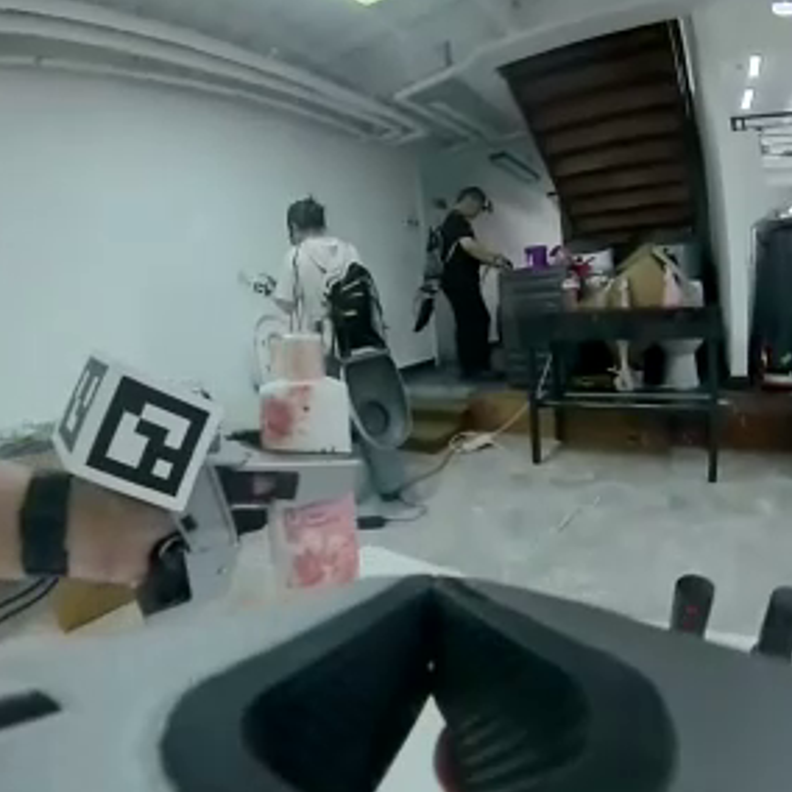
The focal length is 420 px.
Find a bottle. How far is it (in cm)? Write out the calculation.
Position in the image: (305, 411)
Edge pixels: (260, 393), (347, 393)
Size in pixels = 347 - 260 = 87 px
True size ≈ 6.2 cm
Depth = focal length * true size / size in pixels = 420 * 6.2 / 87 = 29.9 cm
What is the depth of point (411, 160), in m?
3.953
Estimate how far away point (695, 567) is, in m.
1.301
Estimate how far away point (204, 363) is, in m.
2.330
